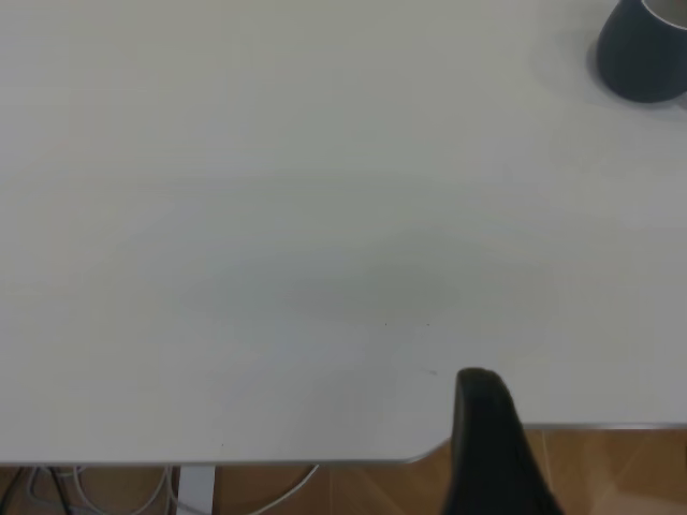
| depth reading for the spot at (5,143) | 54.2 centimetres |
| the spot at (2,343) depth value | 47.2 centimetres |
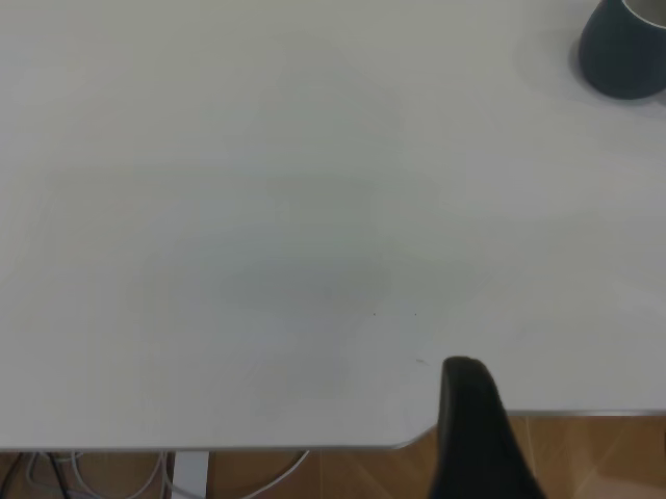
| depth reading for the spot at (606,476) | 139.6 centimetres |
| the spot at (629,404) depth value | 46.4 centimetres |
